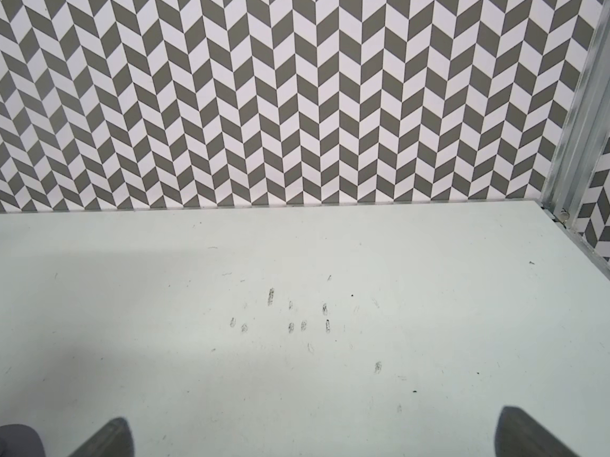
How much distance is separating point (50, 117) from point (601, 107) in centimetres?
64.6

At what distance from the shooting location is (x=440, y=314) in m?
0.307

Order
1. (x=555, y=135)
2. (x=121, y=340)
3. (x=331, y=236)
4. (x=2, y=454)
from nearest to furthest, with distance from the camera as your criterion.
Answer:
(x=2, y=454), (x=121, y=340), (x=331, y=236), (x=555, y=135)

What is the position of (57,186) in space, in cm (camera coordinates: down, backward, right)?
(-5.5, -49.5, -35.2)

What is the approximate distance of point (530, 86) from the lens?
1.349 feet

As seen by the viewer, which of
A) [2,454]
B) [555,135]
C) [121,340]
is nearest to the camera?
[2,454]

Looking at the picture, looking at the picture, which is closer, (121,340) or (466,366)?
(466,366)

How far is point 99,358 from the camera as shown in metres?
0.280

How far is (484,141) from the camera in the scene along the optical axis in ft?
1.455

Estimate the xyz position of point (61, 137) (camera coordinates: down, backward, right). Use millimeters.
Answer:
(-111, -458, -319)

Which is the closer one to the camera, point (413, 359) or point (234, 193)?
point (413, 359)

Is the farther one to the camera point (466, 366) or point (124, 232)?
point (124, 232)

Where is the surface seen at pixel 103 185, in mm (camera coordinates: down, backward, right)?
(-55, -492, -284)

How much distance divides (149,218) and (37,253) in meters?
0.128

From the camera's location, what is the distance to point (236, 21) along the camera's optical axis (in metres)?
0.388

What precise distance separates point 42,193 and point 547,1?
0.657m

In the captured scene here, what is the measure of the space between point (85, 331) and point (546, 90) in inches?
20.82

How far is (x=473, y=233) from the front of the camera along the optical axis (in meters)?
0.395

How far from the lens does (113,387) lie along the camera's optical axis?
257mm

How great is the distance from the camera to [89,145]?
464mm

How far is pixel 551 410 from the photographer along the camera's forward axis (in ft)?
0.773

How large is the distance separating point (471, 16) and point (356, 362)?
34.9 centimetres

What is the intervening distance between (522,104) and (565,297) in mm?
217
